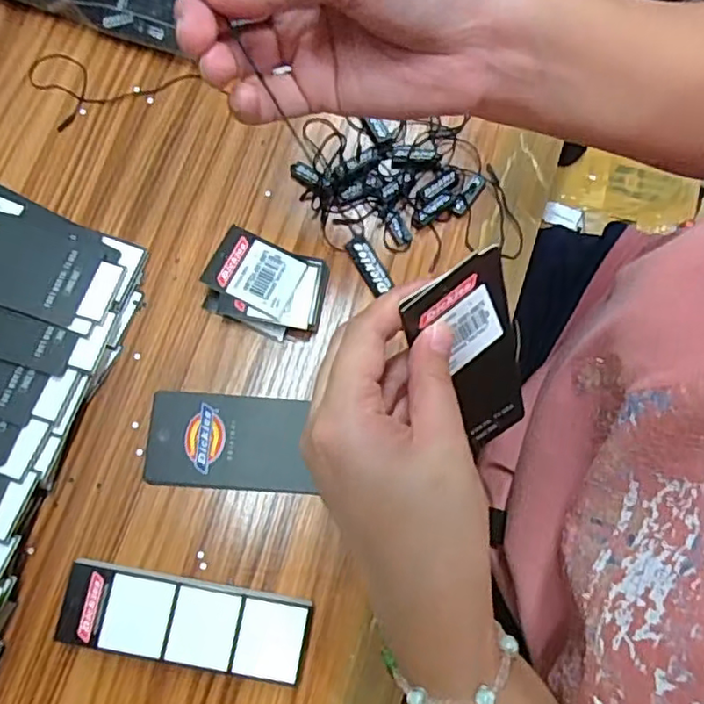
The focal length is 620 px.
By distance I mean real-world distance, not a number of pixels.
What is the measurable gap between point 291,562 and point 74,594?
4.23 inches

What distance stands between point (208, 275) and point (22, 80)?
17.8cm

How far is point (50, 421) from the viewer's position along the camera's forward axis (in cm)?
32.1

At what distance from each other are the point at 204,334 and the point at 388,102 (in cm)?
17.2

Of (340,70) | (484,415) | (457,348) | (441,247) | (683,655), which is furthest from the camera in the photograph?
(441,247)

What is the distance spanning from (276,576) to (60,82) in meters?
0.318

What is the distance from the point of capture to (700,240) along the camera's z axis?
240mm

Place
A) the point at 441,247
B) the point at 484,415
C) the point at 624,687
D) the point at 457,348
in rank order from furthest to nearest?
the point at 441,247 > the point at 484,415 > the point at 457,348 > the point at 624,687

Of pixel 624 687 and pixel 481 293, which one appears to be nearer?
pixel 624 687

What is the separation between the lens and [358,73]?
0.774 feet

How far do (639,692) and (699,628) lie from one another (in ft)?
0.108

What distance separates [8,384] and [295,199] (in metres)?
0.186

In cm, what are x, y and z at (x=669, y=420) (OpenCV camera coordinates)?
(11.7, 2.5, 22.9)

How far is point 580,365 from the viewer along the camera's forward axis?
0.303 meters

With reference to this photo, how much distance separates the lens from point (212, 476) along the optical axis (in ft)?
1.087

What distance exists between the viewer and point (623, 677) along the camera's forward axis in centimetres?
21.4

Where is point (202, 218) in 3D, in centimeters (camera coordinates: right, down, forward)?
(-8.8, -7.8, 36.3)

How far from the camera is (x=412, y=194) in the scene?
0.370m

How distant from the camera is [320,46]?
0.237 meters

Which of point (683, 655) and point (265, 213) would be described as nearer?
point (683, 655)

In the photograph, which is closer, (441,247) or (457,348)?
(457,348)

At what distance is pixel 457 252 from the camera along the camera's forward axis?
0.365 meters

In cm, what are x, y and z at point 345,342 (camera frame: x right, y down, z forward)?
(-0.2, -0.3, 22.6)
